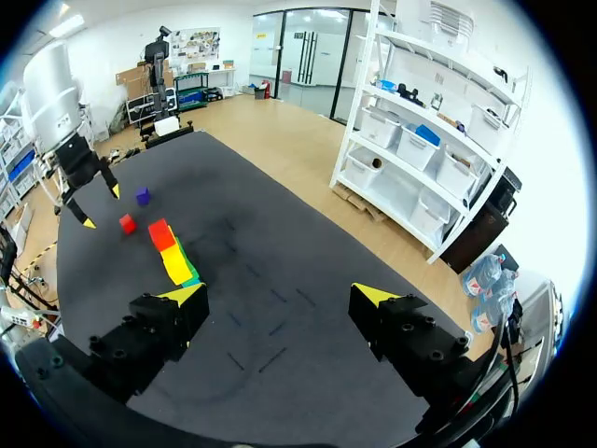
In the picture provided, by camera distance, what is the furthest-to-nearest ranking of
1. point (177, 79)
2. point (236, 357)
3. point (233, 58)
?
1. point (233, 58)
2. point (177, 79)
3. point (236, 357)

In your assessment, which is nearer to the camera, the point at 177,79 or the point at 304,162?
the point at 304,162

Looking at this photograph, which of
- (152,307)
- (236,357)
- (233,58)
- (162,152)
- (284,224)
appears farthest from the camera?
(233,58)

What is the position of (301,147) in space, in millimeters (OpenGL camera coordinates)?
(190, 817, -2220)

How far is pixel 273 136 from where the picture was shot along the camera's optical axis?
7.681 ft

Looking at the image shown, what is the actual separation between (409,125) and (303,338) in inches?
59.71

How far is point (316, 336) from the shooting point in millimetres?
276

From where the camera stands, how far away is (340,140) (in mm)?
2524

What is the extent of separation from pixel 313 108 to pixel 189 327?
12.763 feet

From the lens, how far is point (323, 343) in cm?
26.8

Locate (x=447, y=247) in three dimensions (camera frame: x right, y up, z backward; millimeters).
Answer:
(1199, -226, -1087)

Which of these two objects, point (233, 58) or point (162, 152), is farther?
point (233, 58)

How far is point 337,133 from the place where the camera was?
267.0cm

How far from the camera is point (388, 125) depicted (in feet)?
3.608

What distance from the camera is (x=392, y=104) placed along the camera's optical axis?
1.331 meters

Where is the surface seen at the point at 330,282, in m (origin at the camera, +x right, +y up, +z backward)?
(0.084, -0.122, -0.349)

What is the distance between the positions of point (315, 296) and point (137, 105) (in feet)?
10.110

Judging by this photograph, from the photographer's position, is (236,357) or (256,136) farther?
(256,136)

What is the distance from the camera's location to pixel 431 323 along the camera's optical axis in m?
0.053

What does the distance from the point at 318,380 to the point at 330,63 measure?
372.0cm

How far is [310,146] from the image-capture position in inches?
89.79

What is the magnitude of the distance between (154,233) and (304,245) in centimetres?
28.2

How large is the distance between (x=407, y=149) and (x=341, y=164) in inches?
23.64
